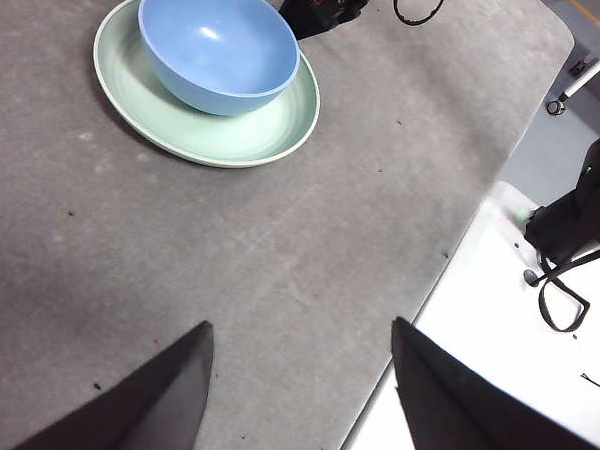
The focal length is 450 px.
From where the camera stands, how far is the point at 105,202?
340mm

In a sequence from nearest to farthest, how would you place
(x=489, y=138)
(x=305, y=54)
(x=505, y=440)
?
1. (x=505, y=440)
2. (x=305, y=54)
3. (x=489, y=138)

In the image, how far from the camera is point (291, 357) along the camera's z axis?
1.118ft

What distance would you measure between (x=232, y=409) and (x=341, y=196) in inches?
8.37

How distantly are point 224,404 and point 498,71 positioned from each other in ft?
1.904

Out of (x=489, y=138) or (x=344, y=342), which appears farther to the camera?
(x=489, y=138)

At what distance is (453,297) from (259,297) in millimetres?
189

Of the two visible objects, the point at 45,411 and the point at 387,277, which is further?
the point at 387,277

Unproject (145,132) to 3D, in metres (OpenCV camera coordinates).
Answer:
(-0.119, -0.071, 0.352)

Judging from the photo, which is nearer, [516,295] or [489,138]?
[516,295]

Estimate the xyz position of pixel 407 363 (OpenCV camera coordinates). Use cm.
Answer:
(2.5, 3.2, 10.4)

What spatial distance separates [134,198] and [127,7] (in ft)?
0.595

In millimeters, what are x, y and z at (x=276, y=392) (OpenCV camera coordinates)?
(-17, 120, 325)

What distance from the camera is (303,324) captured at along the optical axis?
357mm

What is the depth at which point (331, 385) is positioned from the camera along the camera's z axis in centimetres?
34.3

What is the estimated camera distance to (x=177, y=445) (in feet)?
0.316

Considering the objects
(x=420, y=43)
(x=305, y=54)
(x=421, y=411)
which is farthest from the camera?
(x=420, y=43)

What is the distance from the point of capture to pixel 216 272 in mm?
349

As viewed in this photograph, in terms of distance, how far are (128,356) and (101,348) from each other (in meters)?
0.017

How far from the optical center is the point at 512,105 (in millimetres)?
617

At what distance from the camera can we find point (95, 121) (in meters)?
0.368

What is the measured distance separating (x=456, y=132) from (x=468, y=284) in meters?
0.200

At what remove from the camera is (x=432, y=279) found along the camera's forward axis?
0.425m
